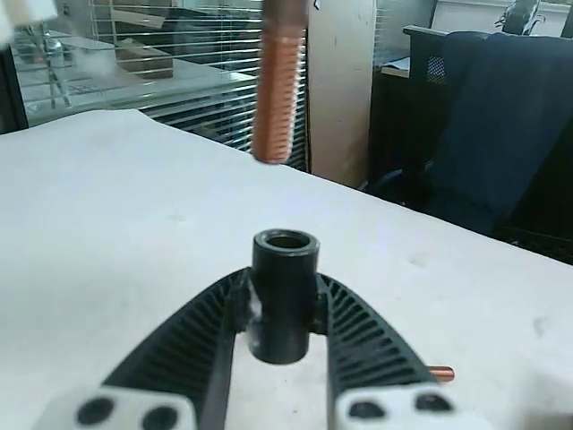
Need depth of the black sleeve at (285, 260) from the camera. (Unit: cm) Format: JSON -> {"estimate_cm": 11.3}
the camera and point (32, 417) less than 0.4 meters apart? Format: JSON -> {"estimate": true}
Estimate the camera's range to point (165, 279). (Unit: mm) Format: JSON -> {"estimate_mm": 336}
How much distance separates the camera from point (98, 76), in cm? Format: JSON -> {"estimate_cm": 77.5}
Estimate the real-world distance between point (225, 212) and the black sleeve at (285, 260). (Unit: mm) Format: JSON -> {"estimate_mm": 333}
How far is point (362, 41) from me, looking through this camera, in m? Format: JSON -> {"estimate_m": 1.234}
